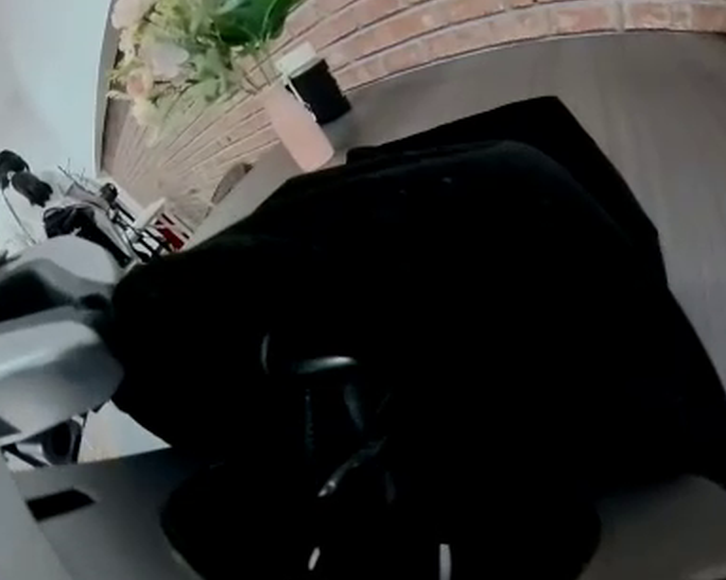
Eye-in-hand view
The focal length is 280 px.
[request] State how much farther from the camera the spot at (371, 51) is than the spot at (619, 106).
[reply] about 34.2 cm
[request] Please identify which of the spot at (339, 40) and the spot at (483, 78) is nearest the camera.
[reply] the spot at (483, 78)
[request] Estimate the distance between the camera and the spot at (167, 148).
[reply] about 145.1 cm
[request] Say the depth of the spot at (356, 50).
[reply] about 53.0 cm
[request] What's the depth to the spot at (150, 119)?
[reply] about 26.7 cm
